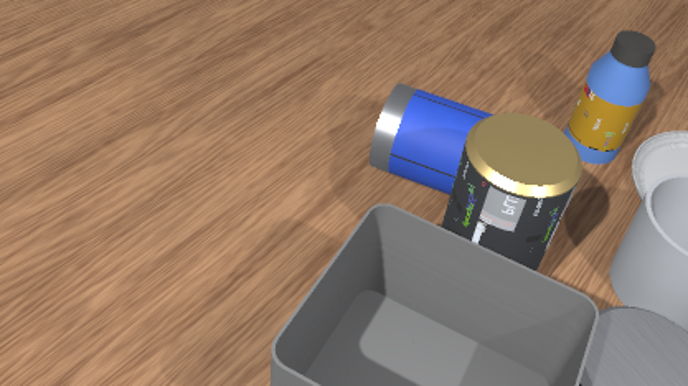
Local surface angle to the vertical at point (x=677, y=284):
2°
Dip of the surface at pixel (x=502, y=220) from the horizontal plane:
90°
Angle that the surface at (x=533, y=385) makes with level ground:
0°
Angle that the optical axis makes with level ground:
48°
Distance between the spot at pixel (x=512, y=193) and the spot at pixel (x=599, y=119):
0.204 m
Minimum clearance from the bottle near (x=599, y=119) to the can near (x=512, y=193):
0.127 m
